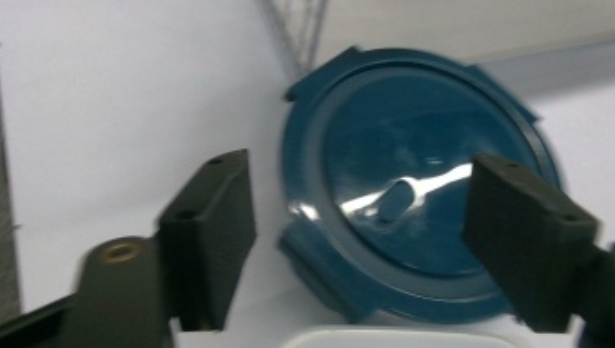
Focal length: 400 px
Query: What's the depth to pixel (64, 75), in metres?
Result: 0.251
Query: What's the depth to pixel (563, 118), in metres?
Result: 0.303
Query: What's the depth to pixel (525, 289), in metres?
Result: 0.083
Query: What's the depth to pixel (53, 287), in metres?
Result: 0.200
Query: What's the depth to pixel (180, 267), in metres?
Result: 0.078
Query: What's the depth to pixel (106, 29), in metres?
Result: 0.271
